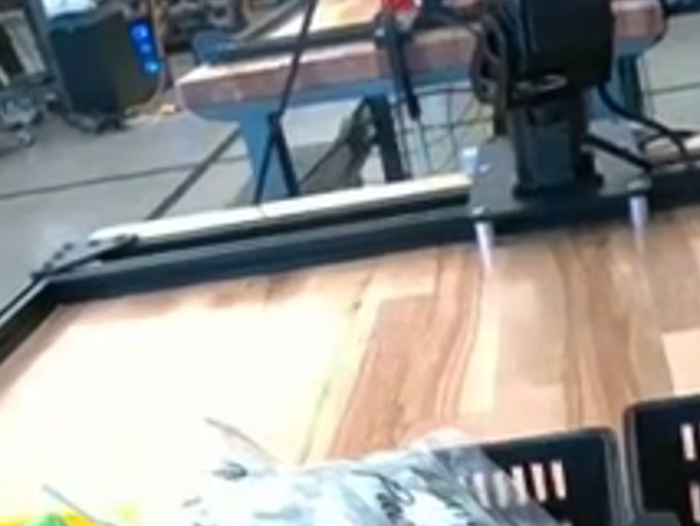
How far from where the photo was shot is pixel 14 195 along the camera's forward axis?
4304 millimetres

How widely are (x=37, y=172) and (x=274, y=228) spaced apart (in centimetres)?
383.1

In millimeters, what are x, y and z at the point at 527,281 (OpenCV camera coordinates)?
(111, 10, 670)

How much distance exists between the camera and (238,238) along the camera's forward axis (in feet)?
2.832

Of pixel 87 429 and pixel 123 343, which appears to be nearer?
pixel 87 429

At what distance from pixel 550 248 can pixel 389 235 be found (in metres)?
0.128

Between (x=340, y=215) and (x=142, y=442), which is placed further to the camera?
(x=340, y=215)

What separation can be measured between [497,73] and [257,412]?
0.295m

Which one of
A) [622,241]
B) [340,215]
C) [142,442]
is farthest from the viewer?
[340,215]

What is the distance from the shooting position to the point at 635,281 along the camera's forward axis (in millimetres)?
627

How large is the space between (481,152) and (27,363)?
36.0 cm

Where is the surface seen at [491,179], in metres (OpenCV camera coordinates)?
(0.105, -0.062, 0.801)

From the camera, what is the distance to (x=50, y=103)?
4.808m

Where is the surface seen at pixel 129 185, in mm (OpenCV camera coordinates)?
(-741, -256, 4081)

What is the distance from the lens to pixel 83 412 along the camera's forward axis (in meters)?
0.637

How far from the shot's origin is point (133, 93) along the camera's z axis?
180.72 inches

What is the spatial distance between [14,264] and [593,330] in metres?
3.262

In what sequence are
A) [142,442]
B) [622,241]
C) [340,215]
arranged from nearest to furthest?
[142,442] → [622,241] → [340,215]

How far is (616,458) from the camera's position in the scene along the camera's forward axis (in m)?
0.341

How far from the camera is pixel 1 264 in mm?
3657

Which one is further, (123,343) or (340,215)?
(340,215)

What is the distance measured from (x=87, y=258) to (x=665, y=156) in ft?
1.464

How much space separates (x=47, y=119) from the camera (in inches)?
198.61
